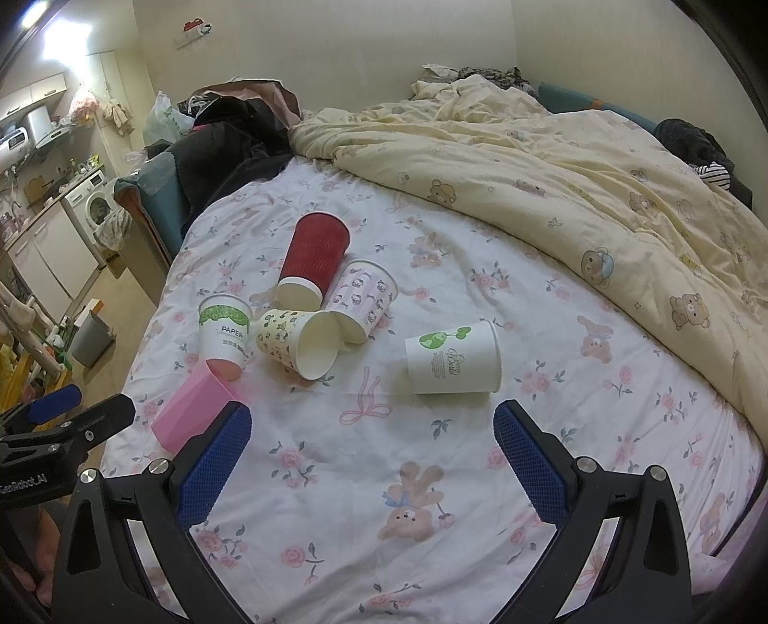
Suppose the green-globe cup located at (x=451, y=357) gets towed away from the green-banded cup located at (x=224, y=333). Which side of the green-globe cup located at (x=451, y=357) is at the back, right or left?
left

From the camera's view, the space between the green-banded cup located at (x=224, y=333) and the green-globe cup located at (x=451, y=357) lies on which side of the green-globe cup located at (x=451, y=357), left or right?
left

